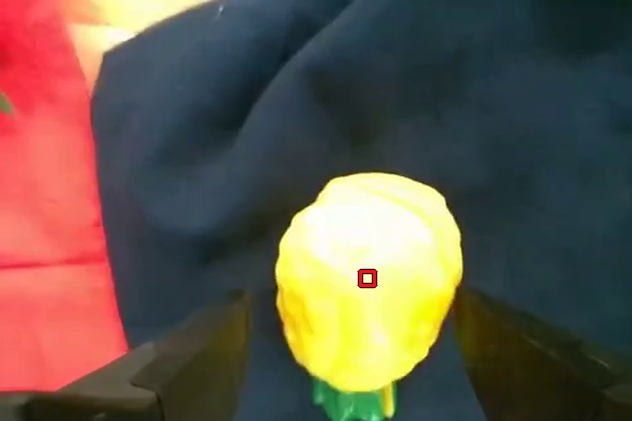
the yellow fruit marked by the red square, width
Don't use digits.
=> five centimetres
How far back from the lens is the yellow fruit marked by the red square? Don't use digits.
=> ten centimetres
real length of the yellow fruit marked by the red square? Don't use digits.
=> seven centimetres
